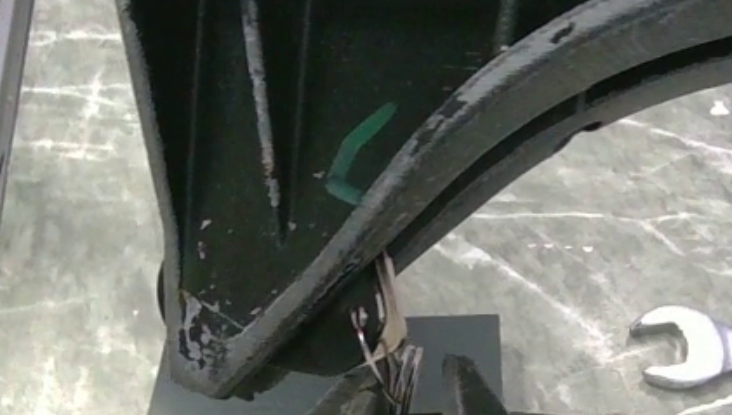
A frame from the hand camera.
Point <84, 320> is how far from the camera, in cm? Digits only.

41.1

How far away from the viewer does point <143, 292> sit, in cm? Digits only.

41.7

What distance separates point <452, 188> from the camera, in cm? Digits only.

11.6

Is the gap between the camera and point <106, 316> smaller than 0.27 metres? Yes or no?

no

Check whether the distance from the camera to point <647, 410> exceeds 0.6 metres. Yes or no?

no

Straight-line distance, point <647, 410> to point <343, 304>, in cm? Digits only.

25.6

